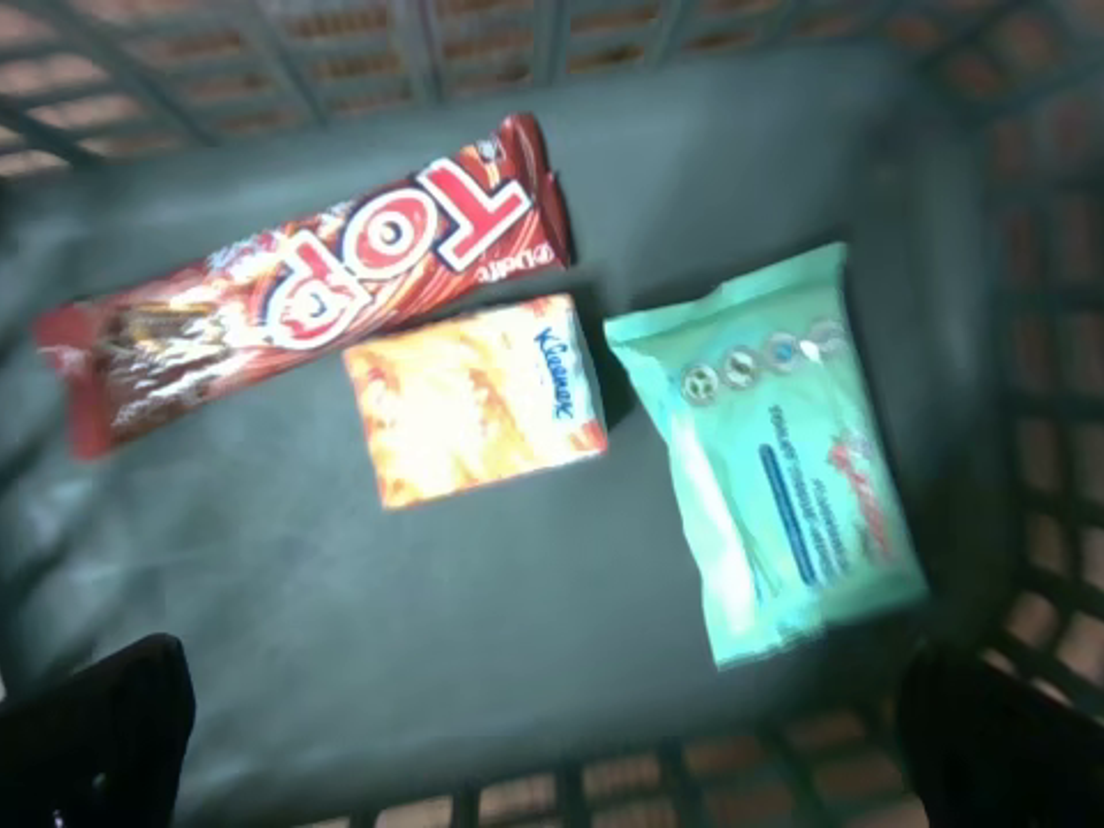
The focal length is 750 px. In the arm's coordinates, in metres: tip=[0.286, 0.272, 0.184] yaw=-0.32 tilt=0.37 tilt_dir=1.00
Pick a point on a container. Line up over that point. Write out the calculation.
Container: pixel (449, 647)
Going straight down, the gripper lands at: (492, 480)
Gap right in the picture: about -0.013 m
Gap up in the picture: about -0.064 m
Picture right, in the arm's axes = (cos(yaw), sin(yaw)) = (cos(-0.32), sin(-0.32)) = (0.949, -0.315)
Picture up, in the arm's axes = (-sin(yaw), cos(yaw)) = (0.315, 0.949)
Move = gap right * picture right + gap up * picture up = -0.013 * (0.949, -0.315) + (-0.064) * (0.315, 0.949) = (-0.032, -0.057) m
New position = tip + move = (0.286, 0.272) + (-0.032, -0.057) = (0.254, 0.215) m
Length of the move = sqrt((-0.032)^2 + (-0.057)^2) = 0.065 m
Lined up before the move (within 0.02 m)? 0.065 >= 0.02, so no
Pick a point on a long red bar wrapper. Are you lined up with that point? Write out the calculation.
Long red bar wrapper: pixel (152, 348)
Going straight down, the gripper lands at: (492, 480)
Gap right in the picture: about -0.107 m
Gap up in the picture: about 0.040 m
Picture right, in the arm's axes = (cos(yaw), sin(yaw)) = (cos(-0.32), sin(-0.32)) = (0.949, -0.315)
Picture up, in the arm's axes = (-sin(yaw), cos(yaw)) = (0.315, 0.949)
Move = gap right * picture right + gap up * picture up = -0.107 * (0.949, -0.315) + 0.040 * (0.315, 0.949) = (-0.089, 0.072) m
New position = tip + move = (0.286, 0.272) + (-0.089, 0.072) = (0.197, 0.344) m
Length of the move = sqrt((-0.089)^2 + 0.072^2) = 0.114 m
Lined up (within 0.02 m)? 0.114 >= 0.02, so no
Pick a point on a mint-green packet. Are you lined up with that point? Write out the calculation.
Mint-green packet: pixel (734, 357)
Going straight down, the gripper lands at: (492, 480)
Gap right in the picture: about 0.078 m
Gap up in the picture: about 0.040 m
Picture right, in the arm's axes = (cos(yaw), sin(yaw)) = (cos(-0.32), sin(-0.32)) = (0.949, -0.315)
Picture up, in the arm's axes = (-sin(yaw), cos(yaw)) = (0.315, 0.949)
Move = gap right * picture right + gap up * picture up = 0.078 * (0.949, -0.315) + 0.040 * (0.315, 0.949) = (0.087, 0.013) m
New position = tip + move = (0.286, 0.272) + (0.087, 0.013) = (0.373, 0.285) m
Length of the move = sqrt(0.087^2 + 0.013^2) = 0.088 m
Lined up (within 0.02 m)? 0.088 >= 0.02, so no
